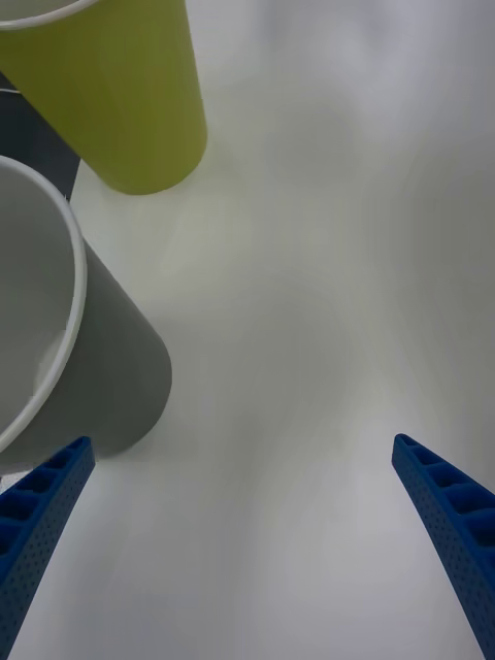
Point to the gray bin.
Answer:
x=98, y=382
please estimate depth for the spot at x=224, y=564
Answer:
approx. 0.372m
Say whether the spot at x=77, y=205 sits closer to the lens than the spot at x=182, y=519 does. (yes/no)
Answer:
no
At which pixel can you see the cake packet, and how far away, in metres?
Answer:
no cake packet visible
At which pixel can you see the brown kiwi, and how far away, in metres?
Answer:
not found
